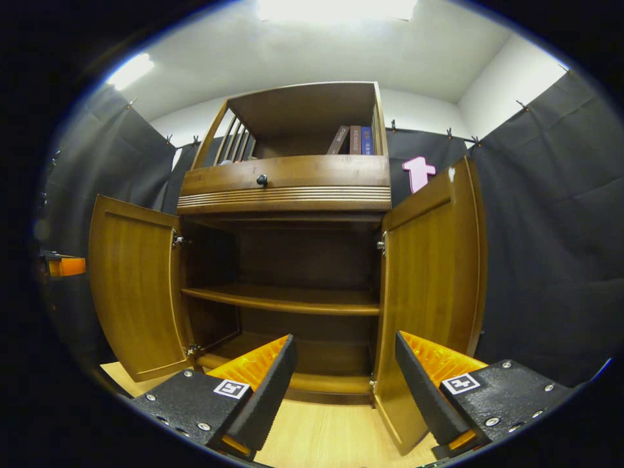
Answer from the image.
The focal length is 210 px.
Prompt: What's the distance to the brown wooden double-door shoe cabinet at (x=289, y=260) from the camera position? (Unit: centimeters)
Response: It's roughly 89.1 centimeters from the lens.

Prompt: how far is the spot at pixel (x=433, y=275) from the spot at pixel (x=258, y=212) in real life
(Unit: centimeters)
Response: 41.0 centimeters

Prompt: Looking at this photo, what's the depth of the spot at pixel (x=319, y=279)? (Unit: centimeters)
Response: Close to 86.0 centimeters.

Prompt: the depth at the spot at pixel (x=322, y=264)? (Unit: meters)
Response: Close to 0.869 meters.

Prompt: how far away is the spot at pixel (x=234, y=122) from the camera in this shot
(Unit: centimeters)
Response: That's 84.6 centimeters.

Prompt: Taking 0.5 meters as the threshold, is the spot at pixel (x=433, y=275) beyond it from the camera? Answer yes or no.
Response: No

